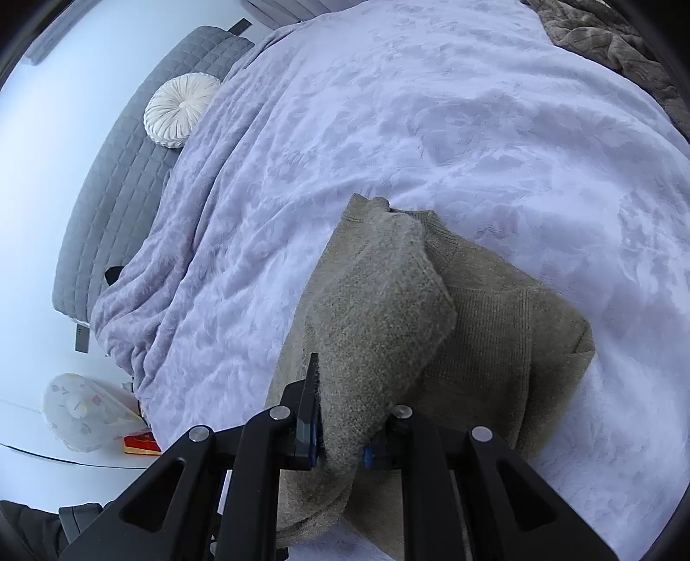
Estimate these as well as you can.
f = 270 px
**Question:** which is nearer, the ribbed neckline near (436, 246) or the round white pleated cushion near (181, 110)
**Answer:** the ribbed neckline

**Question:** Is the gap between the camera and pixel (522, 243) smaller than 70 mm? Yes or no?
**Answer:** no

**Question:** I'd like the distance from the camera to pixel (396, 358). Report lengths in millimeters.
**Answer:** 90 mm

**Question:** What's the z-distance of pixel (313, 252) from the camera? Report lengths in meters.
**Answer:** 0.306 m

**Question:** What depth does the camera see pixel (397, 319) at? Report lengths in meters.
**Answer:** 0.094 m

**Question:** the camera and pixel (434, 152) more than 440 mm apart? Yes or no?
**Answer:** no

